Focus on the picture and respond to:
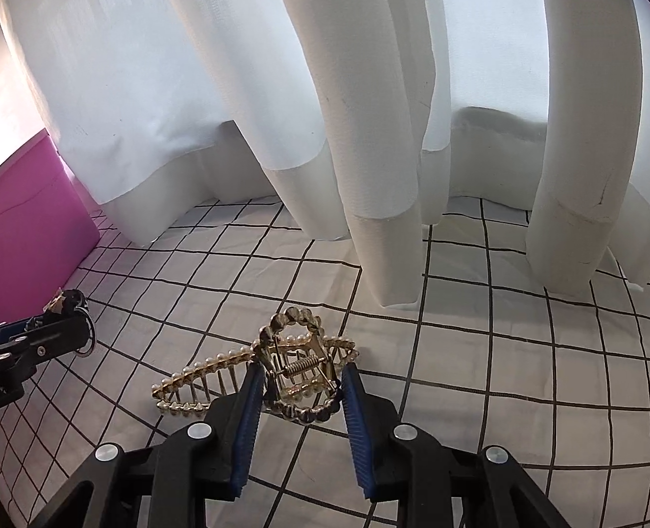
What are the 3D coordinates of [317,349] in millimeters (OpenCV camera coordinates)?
(-3, 34, 119)

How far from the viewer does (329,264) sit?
0.749 feet

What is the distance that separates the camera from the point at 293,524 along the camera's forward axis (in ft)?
0.357

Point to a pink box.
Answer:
[0,241]

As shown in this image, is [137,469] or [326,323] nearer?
[137,469]

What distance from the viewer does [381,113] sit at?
11.9 cm

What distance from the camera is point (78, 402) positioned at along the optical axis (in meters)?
0.172

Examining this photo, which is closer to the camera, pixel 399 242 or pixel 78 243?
pixel 399 242

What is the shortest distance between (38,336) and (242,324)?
13.5cm

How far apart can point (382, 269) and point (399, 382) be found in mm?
65

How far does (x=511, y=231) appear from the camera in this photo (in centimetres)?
22.4

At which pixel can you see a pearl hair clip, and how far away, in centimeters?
[294,376], 11.7 centimeters

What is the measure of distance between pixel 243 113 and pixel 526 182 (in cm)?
23.5

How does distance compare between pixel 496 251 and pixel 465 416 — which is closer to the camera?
pixel 465 416

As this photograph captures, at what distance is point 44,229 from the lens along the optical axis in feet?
0.834

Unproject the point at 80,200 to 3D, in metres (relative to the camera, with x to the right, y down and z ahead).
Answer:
(-0.321, -0.098, 0.309)

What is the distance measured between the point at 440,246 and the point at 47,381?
0.380m

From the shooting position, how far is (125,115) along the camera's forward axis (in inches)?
9.59

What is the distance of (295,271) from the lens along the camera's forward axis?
9.06 inches
